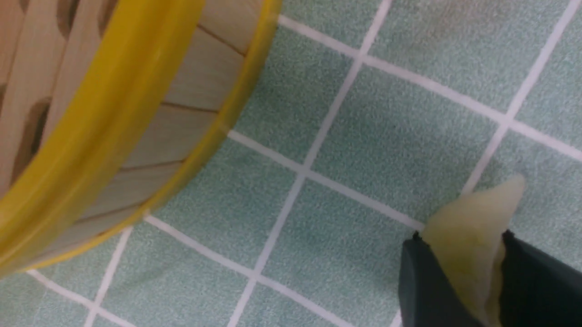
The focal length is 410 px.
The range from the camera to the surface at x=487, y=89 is 5 inches.
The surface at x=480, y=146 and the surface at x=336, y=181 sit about 2 inches from each other.
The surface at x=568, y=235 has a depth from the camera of 5 inches.
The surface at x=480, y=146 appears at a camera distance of 5 inches.
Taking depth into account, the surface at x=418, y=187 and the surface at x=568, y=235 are 2 inches apart.
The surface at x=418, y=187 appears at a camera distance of 5 inches.
